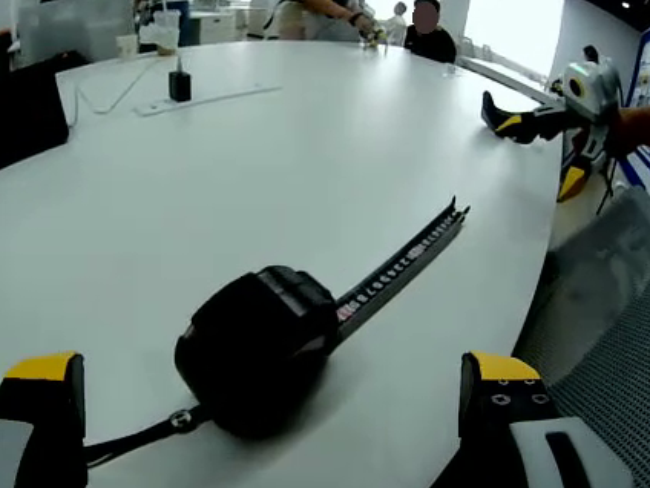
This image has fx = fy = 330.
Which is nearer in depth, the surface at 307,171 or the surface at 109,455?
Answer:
The surface at 109,455
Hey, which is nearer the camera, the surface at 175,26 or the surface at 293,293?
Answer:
The surface at 293,293
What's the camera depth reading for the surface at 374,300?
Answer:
About 9.7in
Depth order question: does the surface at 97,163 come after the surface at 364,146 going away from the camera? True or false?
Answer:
False
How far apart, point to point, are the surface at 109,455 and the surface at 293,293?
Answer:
About 5.9in
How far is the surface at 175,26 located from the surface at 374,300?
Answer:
About 39.7in
